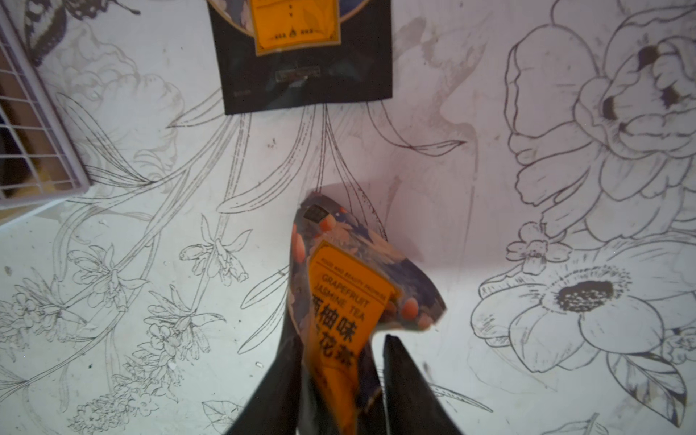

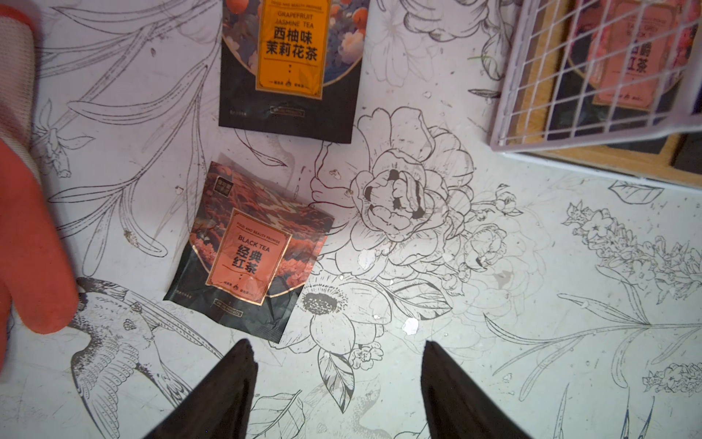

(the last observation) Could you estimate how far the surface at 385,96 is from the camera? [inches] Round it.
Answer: The depth is 6 in.
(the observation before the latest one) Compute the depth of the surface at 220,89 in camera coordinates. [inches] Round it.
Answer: That's 5 in.
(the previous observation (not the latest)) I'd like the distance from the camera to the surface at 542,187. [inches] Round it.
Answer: The surface at 542,187 sits about 4 in away.
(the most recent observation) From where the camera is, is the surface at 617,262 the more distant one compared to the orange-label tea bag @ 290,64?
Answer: Yep.
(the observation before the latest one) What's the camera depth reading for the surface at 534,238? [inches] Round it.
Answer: Its depth is about 4 in.
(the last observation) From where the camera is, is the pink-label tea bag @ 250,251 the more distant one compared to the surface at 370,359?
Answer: Nope.
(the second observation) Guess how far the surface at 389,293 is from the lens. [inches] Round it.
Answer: 7 in.
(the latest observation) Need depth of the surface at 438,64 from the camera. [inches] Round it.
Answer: It's 6 in away.
